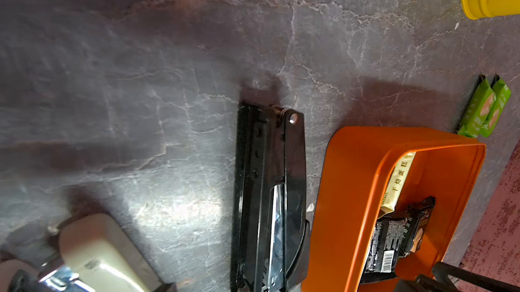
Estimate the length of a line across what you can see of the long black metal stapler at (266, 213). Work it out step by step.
True size ≈ 5.2 cm
Endpoints: (233, 212), (305, 215)
Size in pixels = √((305 − 233)² + (215 − 212)²) = 72 px
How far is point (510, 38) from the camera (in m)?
0.33
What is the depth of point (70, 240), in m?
0.10
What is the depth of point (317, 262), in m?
0.22
